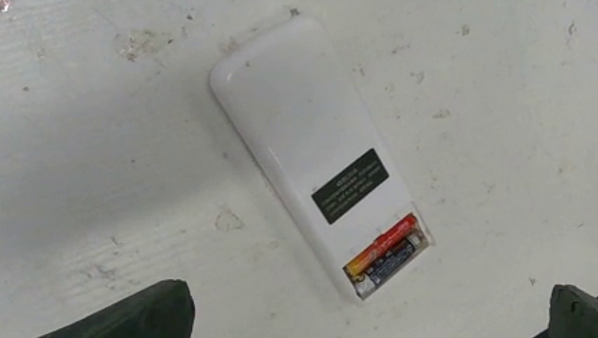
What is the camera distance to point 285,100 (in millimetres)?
259

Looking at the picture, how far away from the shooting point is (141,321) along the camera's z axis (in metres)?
0.123

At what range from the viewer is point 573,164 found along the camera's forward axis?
356 mm

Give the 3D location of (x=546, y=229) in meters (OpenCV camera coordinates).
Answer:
(0.152, 0.036, 0.353)

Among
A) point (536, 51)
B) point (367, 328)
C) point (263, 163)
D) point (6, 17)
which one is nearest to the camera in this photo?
point (6, 17)

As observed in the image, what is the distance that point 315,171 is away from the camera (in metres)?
0.268

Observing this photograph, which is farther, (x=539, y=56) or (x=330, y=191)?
(x=539, y=56)

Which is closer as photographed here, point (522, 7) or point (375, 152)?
point (375, 152)

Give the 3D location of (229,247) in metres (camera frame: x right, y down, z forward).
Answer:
(-0.030, 0.035, 0.275)

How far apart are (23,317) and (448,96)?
217mm

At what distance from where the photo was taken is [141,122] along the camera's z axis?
25.6 centimetres

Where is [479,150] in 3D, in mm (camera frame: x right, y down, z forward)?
(99, -10, 325)

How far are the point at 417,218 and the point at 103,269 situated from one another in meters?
0.144

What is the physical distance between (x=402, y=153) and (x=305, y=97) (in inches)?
2.73

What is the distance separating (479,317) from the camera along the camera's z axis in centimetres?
34.0

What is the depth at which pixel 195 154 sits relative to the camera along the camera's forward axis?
26.6 centimetres

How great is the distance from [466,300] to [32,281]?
218 millimetres

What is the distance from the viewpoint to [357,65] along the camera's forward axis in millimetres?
290

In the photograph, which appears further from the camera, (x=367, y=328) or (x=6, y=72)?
(x=367, y=328)

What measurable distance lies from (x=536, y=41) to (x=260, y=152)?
17.7cm

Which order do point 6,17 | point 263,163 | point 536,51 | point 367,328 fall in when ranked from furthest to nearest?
point 536,51 → point 367,328 → point 263,163 → point 6,17

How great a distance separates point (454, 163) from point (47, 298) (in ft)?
0.659

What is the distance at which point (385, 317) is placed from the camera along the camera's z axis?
313mm
